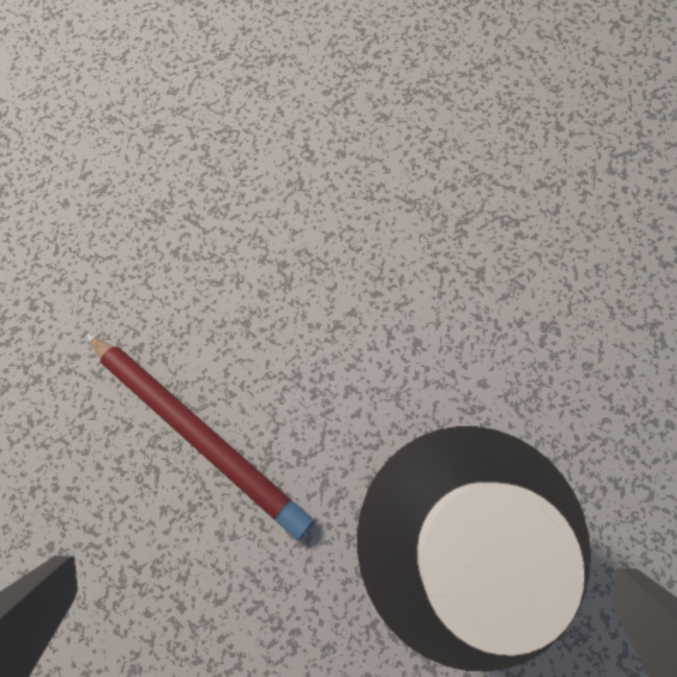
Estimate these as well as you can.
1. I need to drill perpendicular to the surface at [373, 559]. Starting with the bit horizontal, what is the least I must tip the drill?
34 deg.
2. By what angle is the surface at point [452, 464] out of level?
56 deg.
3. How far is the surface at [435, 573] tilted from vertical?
90 deg.
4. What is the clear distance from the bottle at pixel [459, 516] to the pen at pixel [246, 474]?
2.1 centimeters.
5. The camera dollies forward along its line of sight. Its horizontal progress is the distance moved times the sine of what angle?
15 deg.
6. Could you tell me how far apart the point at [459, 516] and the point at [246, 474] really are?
13.0 centimeters.
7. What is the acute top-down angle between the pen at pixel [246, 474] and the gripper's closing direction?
38 deg.
